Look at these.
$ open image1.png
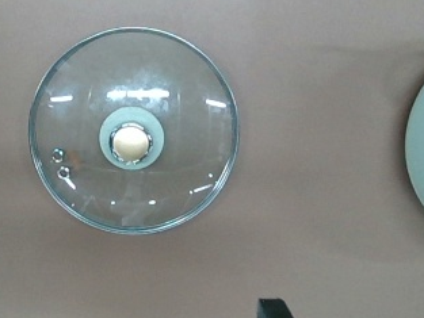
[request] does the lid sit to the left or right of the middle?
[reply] Left.
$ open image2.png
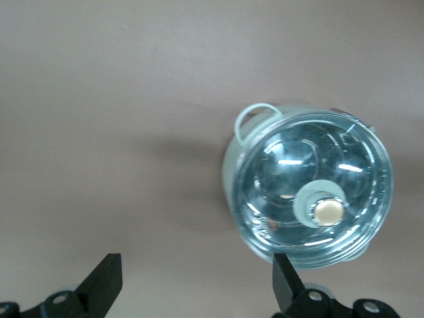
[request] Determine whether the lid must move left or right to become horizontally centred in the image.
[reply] Left.
